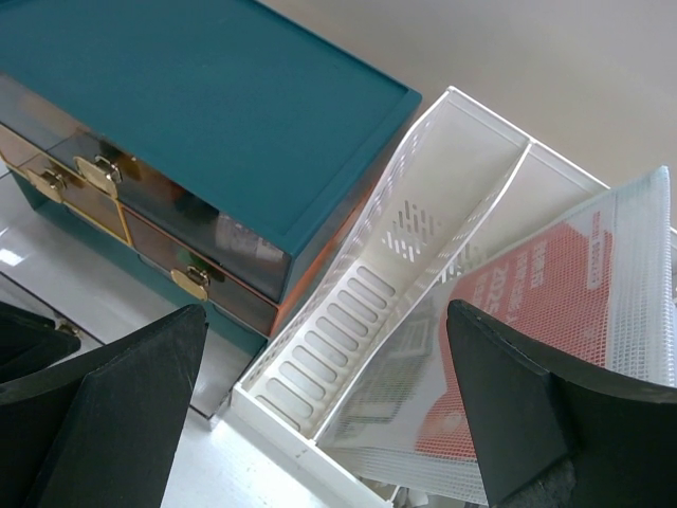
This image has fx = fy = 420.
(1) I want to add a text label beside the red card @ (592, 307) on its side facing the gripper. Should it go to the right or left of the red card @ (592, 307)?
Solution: Left
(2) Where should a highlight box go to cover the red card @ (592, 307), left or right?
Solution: Right
